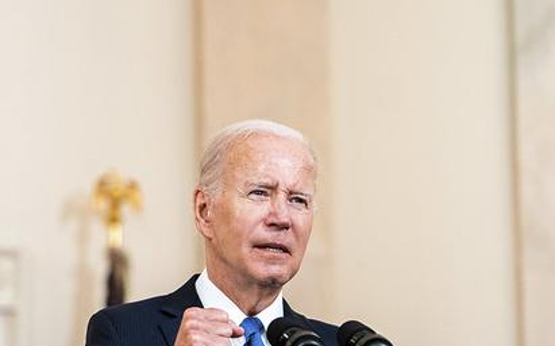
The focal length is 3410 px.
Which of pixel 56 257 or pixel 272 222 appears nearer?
pixel 272 222

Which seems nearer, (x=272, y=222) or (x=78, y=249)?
(x=272, y=222)

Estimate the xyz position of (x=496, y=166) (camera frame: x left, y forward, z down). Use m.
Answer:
(-0.98, 15.33, -0.03)

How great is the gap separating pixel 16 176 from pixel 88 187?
0.31 m

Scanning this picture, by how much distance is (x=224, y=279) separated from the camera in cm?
651

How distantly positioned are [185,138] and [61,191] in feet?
2.12

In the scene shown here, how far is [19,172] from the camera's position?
47.4 feet

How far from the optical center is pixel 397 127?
1523 cm

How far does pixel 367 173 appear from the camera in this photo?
595 inches

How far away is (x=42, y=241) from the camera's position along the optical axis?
1439 centimetres

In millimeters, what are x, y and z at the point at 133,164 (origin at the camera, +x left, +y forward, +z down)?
(621, 14663, -38)

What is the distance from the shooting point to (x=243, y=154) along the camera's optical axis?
6613 mm

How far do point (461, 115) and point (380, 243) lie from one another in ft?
2.52

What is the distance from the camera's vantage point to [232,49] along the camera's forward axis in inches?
580

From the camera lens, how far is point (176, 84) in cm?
1488

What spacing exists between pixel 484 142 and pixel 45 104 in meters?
2.07

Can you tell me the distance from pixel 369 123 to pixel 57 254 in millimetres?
1654

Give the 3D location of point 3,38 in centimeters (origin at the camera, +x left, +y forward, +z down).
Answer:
(118, 1465, -58)

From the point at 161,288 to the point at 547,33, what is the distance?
7.40ft

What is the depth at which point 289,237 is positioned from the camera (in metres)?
6.44
